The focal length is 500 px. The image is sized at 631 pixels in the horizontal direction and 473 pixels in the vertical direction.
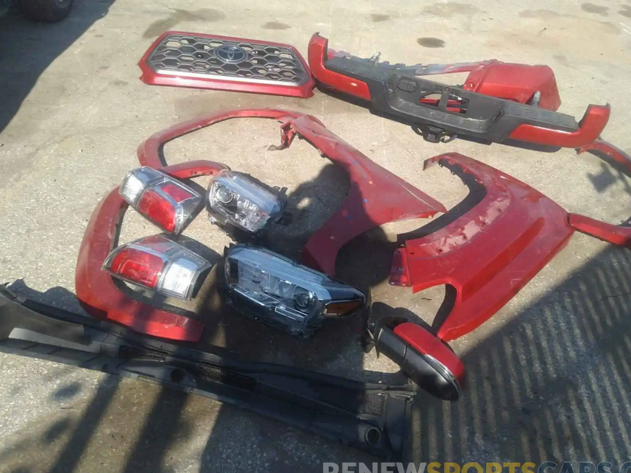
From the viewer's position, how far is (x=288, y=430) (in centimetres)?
206

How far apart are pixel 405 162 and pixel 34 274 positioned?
248 cm

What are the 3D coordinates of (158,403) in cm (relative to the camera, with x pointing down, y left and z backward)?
(70, 66, -213)

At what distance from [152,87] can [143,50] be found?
2.75 ft

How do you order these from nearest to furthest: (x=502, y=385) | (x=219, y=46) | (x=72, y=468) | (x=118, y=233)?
(x=72, y=468)
(x=502, y=385)
(x=118, y=233)
(x=219, y=46)

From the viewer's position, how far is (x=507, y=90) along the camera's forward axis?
4040 mm

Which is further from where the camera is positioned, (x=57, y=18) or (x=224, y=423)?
(x=57, y=18)

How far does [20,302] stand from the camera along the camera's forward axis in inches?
87.3

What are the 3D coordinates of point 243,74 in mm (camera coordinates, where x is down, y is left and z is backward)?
(-1411, 625, -4340)

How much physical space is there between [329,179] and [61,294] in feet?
5.80

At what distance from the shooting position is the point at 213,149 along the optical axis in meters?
3.63

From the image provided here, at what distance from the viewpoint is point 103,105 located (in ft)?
13.3

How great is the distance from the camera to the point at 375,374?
90.5 inches

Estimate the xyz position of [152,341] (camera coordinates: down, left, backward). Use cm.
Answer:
(46, 72, -224)

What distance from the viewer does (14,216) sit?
2954 millimetres

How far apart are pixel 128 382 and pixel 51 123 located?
247 cm

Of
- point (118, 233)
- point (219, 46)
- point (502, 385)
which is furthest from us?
point (219, 46)

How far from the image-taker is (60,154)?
11.4 feet

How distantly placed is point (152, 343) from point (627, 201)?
10.7 feet

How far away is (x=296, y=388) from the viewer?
2119 millimetres

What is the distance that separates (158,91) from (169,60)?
0.40m

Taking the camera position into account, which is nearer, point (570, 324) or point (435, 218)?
point (570, 324)

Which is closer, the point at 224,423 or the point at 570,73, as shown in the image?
the point at 224,423
